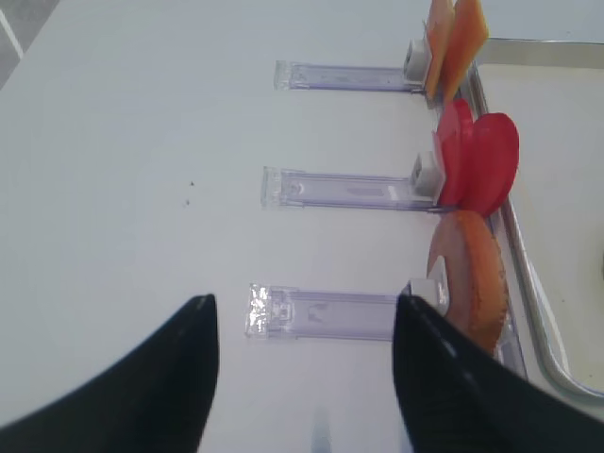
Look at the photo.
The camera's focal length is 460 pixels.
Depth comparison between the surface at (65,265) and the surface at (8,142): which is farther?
surface at (8,142)
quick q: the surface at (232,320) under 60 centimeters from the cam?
yes
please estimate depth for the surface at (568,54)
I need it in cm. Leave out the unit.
48.8
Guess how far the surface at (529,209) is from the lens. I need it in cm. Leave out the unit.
38.8
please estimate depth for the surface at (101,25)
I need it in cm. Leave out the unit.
54.0
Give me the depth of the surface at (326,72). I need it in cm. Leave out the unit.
49.3
